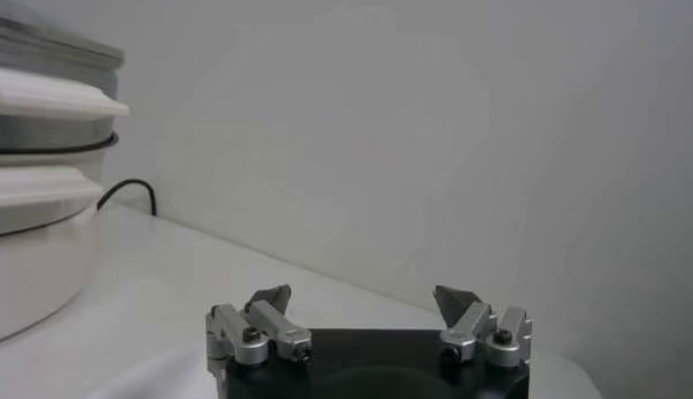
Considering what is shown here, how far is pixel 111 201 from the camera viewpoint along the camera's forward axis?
0.61 m

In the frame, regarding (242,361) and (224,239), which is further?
(224,239)

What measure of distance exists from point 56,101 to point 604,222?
52.1cm

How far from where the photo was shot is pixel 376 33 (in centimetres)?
47.0

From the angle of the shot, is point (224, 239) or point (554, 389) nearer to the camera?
point (554, 389)

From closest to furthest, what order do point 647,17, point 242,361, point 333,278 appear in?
point 242,361 < point 647,17 < point 333,278

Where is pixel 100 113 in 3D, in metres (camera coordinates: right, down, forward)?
(-0.166, -0.058, 0.254)

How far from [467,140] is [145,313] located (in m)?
0.40

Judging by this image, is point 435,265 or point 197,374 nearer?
point 197,374

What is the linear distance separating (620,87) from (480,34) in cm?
16.2

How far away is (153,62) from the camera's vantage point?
0.56 m

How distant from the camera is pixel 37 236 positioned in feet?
0.91

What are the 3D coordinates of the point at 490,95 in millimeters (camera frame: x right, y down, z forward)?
(170, -122, 446)

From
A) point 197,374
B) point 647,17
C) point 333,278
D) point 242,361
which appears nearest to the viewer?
point 242,361

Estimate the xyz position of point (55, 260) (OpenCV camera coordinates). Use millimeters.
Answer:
(-232, 48, 298)

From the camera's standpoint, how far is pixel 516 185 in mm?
454

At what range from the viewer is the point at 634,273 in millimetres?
435

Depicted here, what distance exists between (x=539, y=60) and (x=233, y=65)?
390 mm

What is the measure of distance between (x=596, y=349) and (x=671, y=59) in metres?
0.34

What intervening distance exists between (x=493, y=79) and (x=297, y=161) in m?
0.27

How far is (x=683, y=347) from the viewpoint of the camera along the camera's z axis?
43.4 centimetres

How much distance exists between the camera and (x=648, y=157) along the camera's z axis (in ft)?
1.36

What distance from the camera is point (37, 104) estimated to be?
212mm
